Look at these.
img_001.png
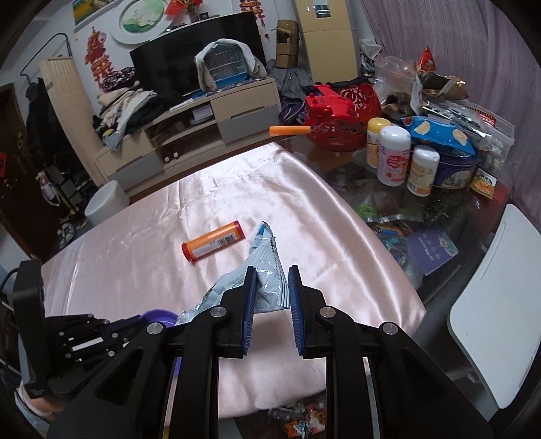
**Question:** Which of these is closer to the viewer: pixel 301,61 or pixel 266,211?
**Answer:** pixel 266,211

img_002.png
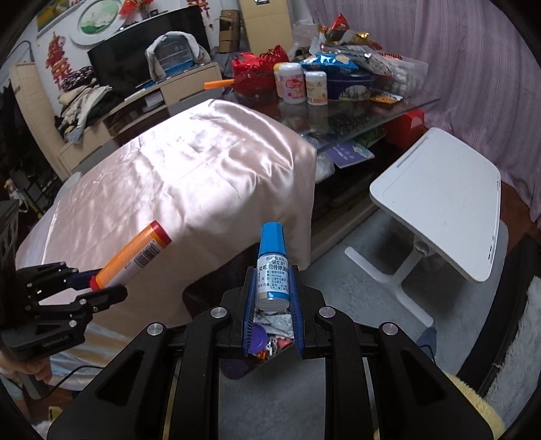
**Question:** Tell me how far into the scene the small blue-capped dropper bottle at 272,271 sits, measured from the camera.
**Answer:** approx. 0.113 m

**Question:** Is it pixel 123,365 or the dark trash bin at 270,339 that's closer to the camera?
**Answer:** pixel 123,365

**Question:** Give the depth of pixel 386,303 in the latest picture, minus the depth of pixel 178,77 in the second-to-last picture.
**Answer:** -0.787 m

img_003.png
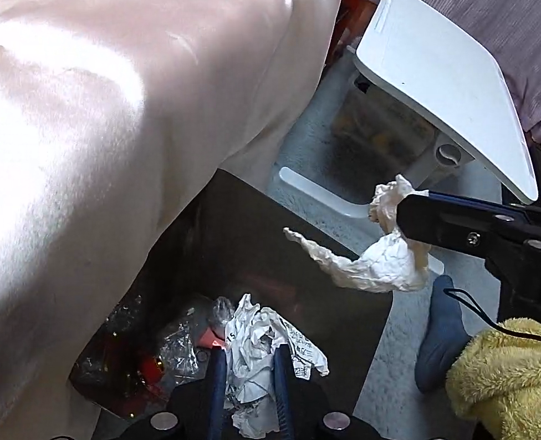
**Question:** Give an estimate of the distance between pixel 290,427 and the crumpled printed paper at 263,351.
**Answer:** approx. 0.039 m

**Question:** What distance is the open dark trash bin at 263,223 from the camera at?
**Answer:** approx. 0.280 m

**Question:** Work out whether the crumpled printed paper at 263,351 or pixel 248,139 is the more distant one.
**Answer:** pixel 248,139

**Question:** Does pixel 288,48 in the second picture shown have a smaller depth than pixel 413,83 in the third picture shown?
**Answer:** nope

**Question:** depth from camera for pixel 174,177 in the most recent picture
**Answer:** approx. 0.124 m

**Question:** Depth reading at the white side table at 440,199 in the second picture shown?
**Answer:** approx. 0.350 m

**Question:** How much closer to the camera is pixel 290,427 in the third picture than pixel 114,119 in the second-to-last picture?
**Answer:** 1.050 m

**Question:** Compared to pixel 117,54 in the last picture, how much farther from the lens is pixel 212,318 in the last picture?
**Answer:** approx. 0.317 m

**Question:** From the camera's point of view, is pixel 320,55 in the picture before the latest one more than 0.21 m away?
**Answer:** yep

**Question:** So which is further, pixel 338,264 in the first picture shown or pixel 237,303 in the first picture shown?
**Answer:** pixel 338,264 in the first picture shown

